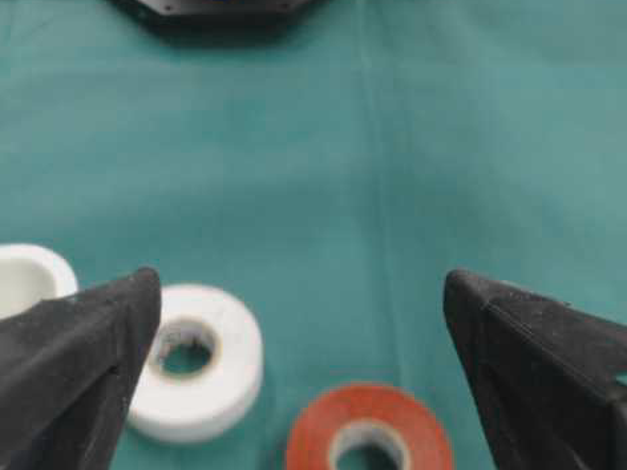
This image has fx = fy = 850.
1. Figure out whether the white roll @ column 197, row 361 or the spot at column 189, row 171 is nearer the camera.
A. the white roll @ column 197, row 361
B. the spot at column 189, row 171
A
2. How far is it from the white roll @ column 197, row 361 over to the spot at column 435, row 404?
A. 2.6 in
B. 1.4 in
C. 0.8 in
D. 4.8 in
D
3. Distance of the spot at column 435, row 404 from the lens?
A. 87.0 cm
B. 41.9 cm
B
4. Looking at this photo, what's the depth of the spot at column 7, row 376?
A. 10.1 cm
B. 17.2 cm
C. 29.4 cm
A
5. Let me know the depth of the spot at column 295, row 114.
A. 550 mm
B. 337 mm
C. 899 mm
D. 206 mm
A
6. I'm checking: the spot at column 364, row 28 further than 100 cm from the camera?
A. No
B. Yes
A
